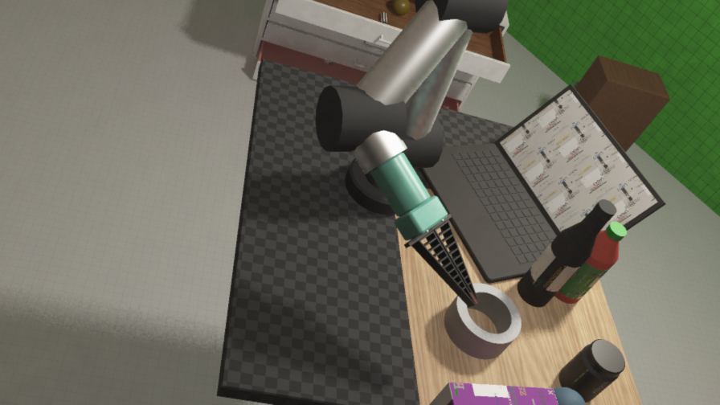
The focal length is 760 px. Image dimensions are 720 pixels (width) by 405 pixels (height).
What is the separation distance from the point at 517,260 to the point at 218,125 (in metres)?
1.582

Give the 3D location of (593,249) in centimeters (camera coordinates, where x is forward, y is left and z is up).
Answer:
(123.4, -37.9, -7.6)

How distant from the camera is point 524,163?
147.9 centimetres

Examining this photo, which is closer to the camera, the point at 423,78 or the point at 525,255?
the point at 423,78

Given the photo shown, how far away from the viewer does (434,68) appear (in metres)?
1.129

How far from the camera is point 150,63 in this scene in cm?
274.9

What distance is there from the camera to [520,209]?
141.9 centimetres

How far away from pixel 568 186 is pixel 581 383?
0.411 meters

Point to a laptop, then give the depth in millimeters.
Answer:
(537, 186), 1452 millimeters

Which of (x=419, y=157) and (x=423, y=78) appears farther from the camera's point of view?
(x=419, y=157)

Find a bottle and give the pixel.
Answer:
(564, 256)

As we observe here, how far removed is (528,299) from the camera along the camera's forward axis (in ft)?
4.187

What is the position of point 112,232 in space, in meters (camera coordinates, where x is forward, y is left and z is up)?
(2.217, 0.722, -0.088)

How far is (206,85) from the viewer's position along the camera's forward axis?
9.092 ft

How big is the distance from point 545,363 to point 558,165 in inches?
16.12

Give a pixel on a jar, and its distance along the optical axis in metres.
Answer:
[593,369], 1.127 metres

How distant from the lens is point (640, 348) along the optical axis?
2643 millimetres

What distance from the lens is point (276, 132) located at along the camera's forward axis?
1.349m

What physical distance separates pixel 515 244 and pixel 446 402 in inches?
16.70

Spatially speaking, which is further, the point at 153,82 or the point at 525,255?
the point at 153,82
